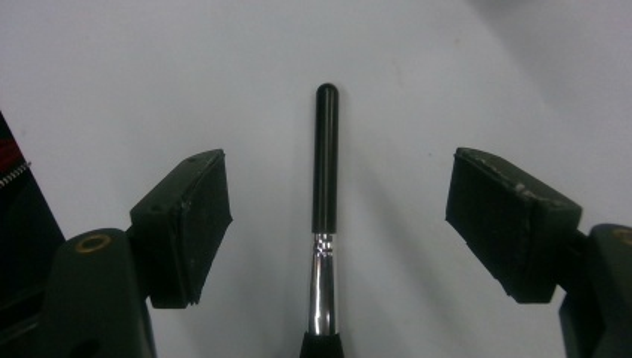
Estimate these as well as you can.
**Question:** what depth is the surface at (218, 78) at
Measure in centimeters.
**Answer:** Close to 17.7 cm.

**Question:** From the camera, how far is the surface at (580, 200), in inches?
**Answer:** Its depth is about 5.7 in.

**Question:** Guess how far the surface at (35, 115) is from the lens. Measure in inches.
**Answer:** Roughly 7.6 in.

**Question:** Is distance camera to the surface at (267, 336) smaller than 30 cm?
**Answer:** yep

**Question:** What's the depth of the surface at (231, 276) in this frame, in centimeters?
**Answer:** Its depth is about 16.4 cm.

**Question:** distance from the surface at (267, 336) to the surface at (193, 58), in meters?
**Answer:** Just about 0.153 m.

